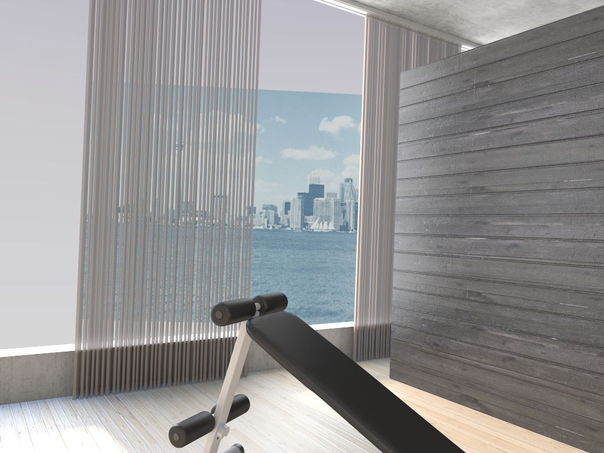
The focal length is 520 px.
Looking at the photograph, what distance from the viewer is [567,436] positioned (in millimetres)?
2582

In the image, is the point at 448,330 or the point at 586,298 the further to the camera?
the point at 448,330

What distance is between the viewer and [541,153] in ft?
9.03

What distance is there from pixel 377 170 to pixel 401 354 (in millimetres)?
1464

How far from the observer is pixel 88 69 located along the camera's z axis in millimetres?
2980

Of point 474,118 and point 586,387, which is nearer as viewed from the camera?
point 586,387

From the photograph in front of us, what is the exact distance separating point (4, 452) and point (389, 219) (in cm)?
300

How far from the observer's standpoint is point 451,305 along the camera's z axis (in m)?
3.22

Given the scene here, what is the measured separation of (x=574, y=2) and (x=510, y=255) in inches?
87.5

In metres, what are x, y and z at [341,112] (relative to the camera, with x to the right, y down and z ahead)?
(2.48, -7.22, 33.07)

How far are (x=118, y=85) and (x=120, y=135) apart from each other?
29cm

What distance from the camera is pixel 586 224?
8.34ft

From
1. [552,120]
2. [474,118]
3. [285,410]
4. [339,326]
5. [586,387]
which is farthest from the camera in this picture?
[339,326]

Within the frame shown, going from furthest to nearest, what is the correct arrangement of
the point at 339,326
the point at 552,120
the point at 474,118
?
the point at 339,326 → the point at 474,118 → the point at 552,120

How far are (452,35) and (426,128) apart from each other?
1.60m

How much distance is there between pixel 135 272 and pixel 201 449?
1.24 m

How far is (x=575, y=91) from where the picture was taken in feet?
8.57

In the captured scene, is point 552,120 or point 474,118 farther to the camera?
point 474,118

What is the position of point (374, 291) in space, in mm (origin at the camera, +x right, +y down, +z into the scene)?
(577, 516, 4175)

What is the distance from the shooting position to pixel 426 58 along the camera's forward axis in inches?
176

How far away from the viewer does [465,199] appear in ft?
10.4

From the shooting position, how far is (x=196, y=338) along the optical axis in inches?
137

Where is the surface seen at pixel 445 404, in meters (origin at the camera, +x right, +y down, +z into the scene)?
(0.85, 1.06, 3.12)
